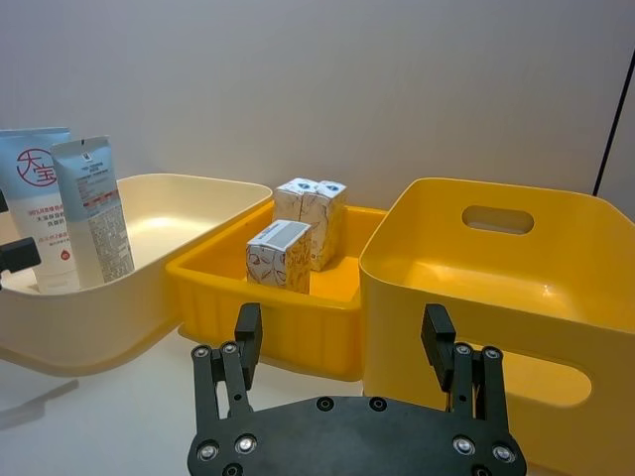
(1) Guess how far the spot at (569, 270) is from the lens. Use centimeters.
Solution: 44.3 centimeters
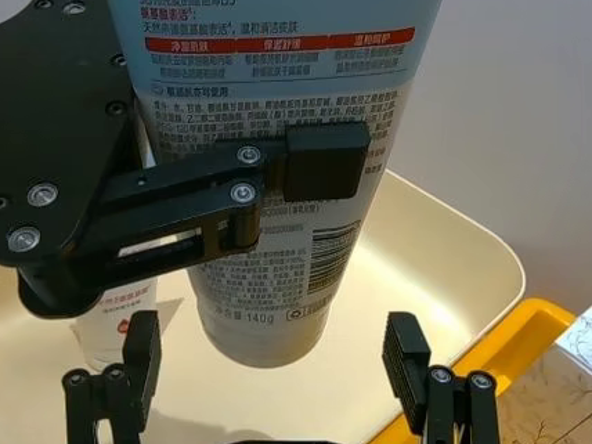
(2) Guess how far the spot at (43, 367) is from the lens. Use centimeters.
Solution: 34.8 centimeters
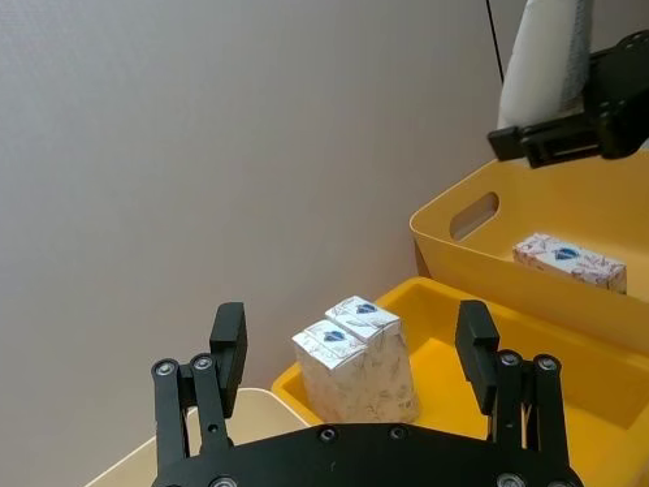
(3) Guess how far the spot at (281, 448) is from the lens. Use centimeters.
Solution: 13.1 centimeters
